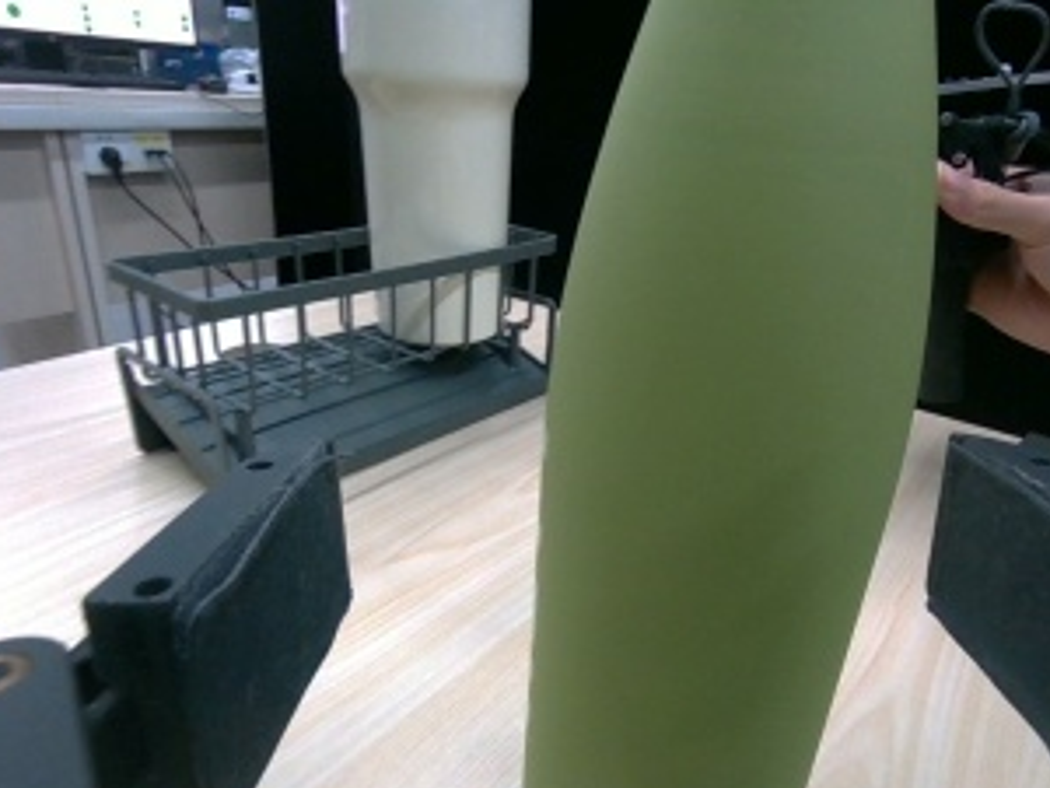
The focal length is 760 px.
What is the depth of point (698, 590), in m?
0.132
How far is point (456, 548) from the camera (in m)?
0.341
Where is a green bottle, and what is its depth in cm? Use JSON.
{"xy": [747, 288], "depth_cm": 11.2}
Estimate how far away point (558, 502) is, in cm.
14.4
